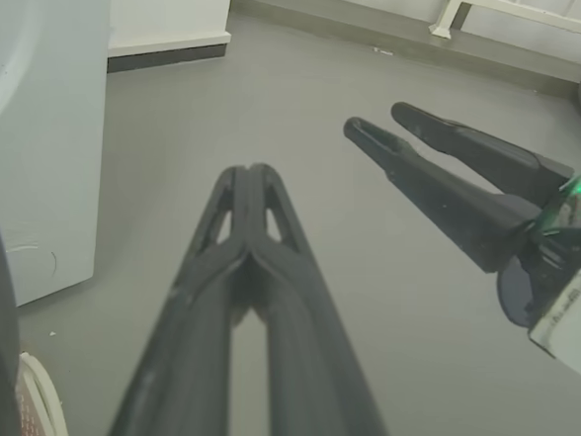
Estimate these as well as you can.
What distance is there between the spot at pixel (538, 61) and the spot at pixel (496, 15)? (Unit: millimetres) Approximately 231 mm
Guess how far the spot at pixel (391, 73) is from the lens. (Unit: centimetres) Approximately 158.1 cm
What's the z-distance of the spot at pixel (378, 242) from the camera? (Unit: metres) Approximately 0.955 m
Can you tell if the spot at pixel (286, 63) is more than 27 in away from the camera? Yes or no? Yes
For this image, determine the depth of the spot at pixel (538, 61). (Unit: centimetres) Approximately 180.6 cm
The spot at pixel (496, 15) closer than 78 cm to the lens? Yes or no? No
